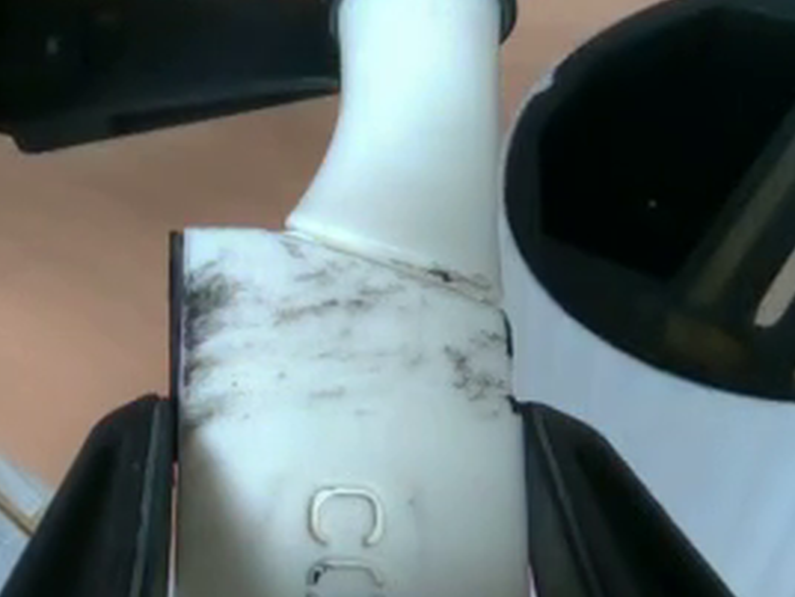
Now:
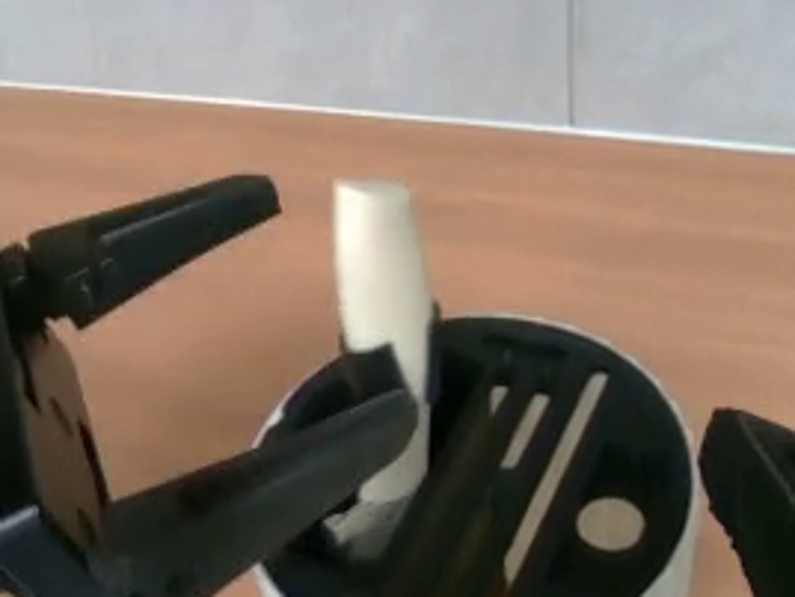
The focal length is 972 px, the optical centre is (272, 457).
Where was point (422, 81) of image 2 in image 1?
out of view
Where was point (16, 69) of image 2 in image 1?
out of view
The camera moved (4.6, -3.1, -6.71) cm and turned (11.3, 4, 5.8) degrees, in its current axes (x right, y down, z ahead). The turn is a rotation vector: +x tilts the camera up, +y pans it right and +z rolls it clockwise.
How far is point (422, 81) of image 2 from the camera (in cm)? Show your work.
Same point in image 1: out of view, so can't triangulate
Estimated depth ≈ 76.8 cm
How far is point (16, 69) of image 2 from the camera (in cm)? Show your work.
Same point in image 1: out of view, so can't triangulate
Estimated depth ≈ 100.4 cm
